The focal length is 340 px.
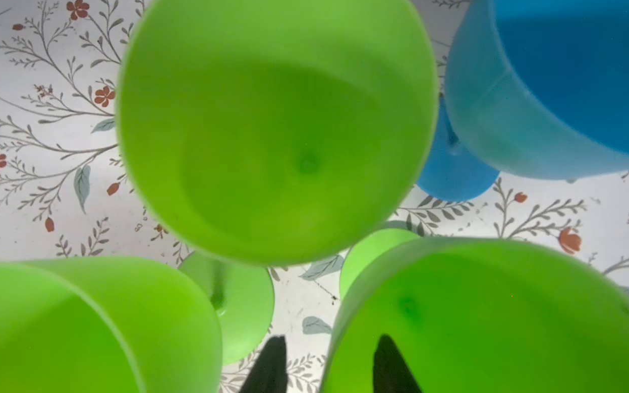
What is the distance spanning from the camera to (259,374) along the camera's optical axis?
81mm

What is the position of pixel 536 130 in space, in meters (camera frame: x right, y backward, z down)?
(0.060, -0.088, -0.017)

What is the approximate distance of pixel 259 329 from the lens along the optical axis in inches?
9.58

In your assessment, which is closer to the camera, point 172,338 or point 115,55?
point 172,338

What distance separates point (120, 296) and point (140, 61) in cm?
5.9

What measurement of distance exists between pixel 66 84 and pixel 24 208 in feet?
0.30

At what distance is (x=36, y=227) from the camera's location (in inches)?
10.27

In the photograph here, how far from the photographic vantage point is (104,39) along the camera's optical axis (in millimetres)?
269

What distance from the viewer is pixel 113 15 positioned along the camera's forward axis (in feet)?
0.89

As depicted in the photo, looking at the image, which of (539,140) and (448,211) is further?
(448,211)

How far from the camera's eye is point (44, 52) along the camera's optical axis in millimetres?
272

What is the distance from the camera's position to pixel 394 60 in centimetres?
9.8

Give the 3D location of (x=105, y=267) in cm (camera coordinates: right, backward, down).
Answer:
(-6.0, -10.4, 1.9)

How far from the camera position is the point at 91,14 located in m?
0.27

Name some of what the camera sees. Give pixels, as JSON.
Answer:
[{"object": "green glass", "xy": [519, 364]}]

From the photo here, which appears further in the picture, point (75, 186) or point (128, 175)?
point (75, 186)

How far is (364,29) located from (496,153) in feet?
0.21

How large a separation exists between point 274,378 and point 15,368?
108 mm
